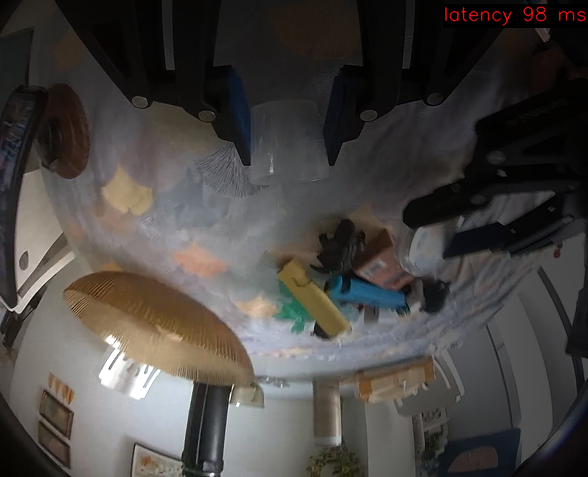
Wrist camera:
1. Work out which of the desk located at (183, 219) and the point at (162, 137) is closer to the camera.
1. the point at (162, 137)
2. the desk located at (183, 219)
1
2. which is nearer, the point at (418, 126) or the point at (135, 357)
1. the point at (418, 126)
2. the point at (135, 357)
1
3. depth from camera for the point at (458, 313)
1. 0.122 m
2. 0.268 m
2
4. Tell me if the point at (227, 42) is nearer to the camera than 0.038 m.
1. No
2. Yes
1
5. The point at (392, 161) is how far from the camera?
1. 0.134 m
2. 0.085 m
1
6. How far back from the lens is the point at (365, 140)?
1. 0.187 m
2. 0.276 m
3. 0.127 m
3
